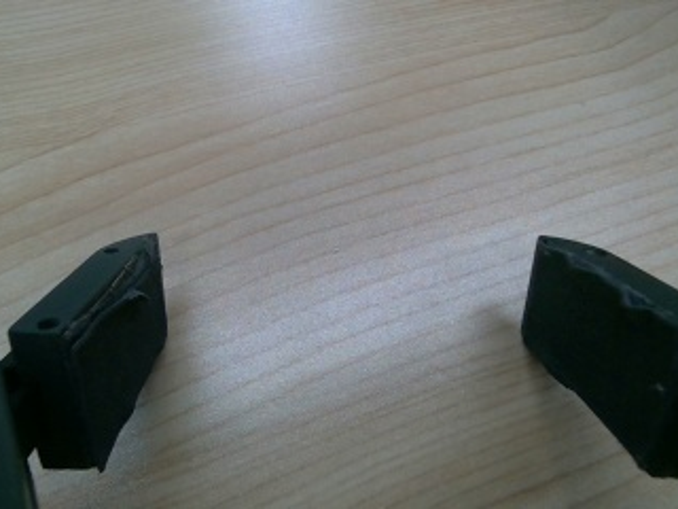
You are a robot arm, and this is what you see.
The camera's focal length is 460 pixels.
Tell me if point <623, 482> is beyond 68 mm from the camera. Answer: Yes.
How far is point <509, 350> from where the picture was taken (mm)? Tell me briefly. Answer: Its depth is about 103 mm.
Depth of point <522, 138> from the viewer (mm)? Tell me briefly. Answer: 130 mm.
